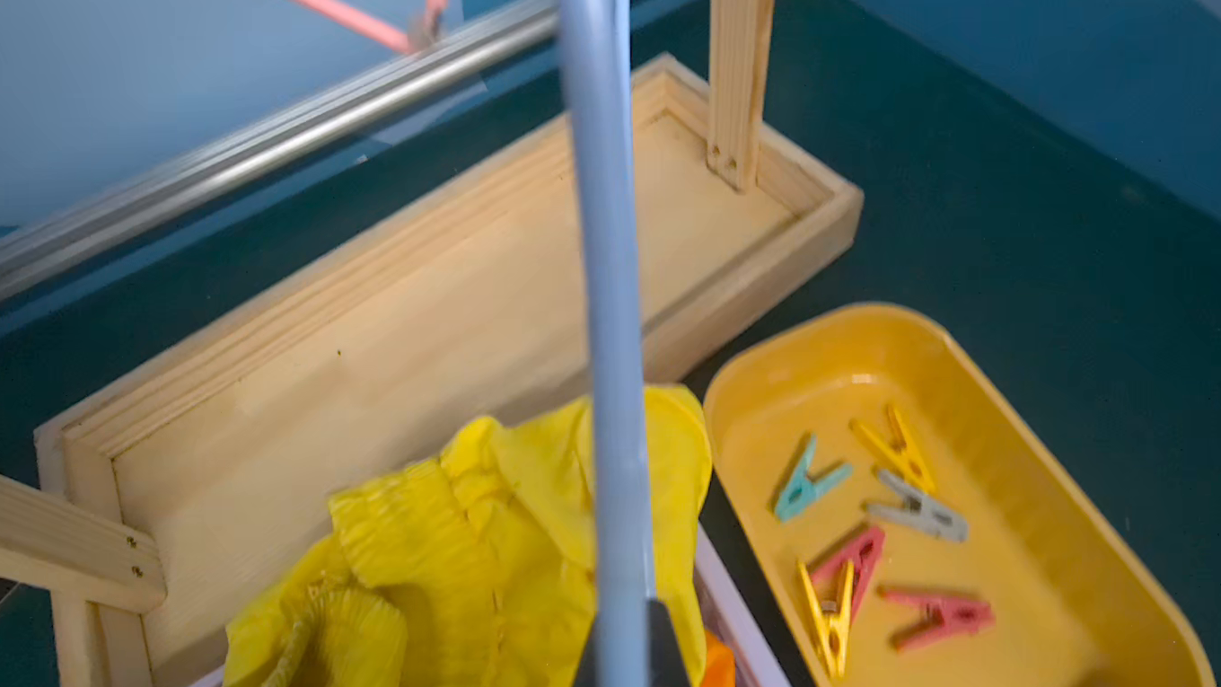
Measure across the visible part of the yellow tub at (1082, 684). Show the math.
Physical span ≈ 16.4 cm
Edge pixels: (800, 646), (1089, 502)
Apparent span = √((1089 - 800)² + (646 - 502)²) = 323 px
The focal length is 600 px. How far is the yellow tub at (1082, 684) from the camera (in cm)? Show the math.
Distance = focal length · physical span / apparent span = 600 · 16.4 / 323 = 30.5 cm
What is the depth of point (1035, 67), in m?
0.56
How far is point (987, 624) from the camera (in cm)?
32.6
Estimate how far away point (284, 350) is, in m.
0.47
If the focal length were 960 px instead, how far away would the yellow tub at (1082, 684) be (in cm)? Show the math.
Distance = focal length · physical span / apparent span = 960 · 16.4 / 323 = 48.7 cm
